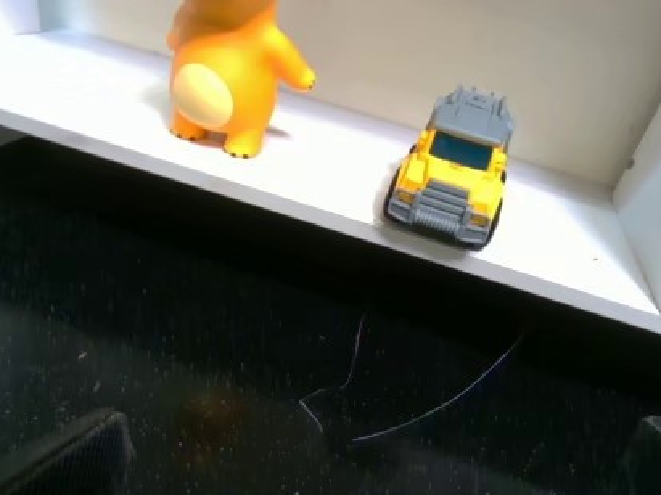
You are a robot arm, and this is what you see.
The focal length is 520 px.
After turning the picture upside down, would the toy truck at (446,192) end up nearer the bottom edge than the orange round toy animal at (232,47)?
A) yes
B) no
B) no
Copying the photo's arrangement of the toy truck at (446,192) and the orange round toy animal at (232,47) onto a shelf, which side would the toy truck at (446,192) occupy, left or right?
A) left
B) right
B) right
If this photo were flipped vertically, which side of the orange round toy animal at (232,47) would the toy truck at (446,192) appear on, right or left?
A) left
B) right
B) right
